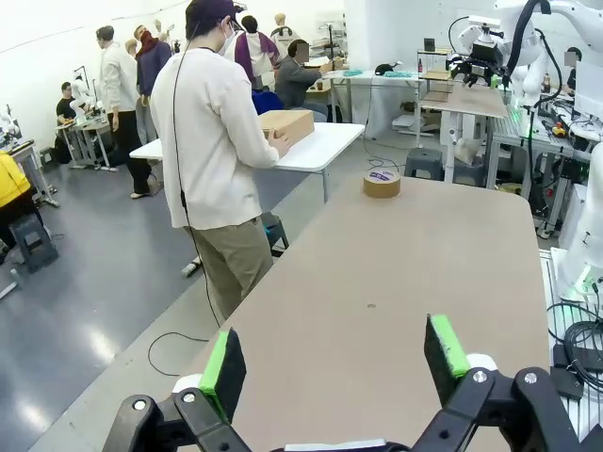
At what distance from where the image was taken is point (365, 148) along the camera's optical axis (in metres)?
3.832

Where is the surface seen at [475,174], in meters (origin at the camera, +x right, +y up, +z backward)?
(1.312, 0.409, -2.287)

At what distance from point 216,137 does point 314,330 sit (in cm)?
67.6

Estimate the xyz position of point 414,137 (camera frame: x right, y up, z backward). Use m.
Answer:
(1.467, 1.183, -4.080)

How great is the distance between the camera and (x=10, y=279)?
2300mm

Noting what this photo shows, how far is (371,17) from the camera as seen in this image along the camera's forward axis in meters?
3.276

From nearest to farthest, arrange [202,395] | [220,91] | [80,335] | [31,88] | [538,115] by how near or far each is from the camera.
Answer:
[202,395], [220,91], [80,335], [538,115], [31,88]

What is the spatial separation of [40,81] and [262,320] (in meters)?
5.478

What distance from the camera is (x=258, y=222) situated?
47.45 inches

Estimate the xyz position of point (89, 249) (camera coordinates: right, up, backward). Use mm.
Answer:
(-1841, -171, -2595)

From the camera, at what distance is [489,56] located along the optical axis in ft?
2.042

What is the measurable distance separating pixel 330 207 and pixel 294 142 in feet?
1.971

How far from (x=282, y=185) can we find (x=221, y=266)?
1.916 meters

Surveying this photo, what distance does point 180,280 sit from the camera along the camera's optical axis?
2166 millimetres

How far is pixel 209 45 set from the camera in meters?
0.962

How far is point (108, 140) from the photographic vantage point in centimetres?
413.6

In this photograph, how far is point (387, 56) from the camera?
12.338 feet

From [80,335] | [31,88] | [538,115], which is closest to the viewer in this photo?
[80,335]

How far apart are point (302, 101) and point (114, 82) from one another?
1951 mm

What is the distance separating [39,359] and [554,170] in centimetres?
364.1

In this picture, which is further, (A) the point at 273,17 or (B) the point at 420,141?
(A) the point at 273,17

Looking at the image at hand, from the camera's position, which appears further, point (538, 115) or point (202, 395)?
point (538, 115)

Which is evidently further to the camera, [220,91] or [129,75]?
[129,75]
